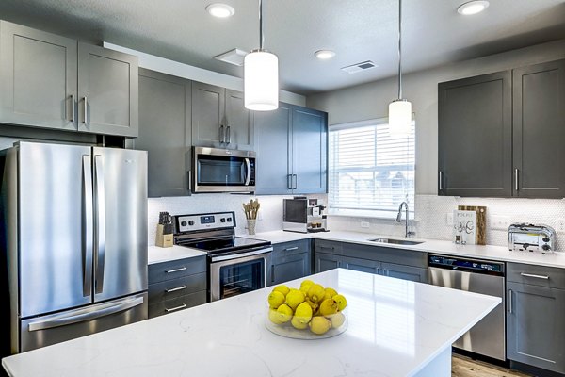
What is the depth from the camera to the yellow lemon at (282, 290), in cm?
146.3
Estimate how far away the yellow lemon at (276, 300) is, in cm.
140.9
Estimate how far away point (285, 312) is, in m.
1.363
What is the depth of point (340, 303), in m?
1.409
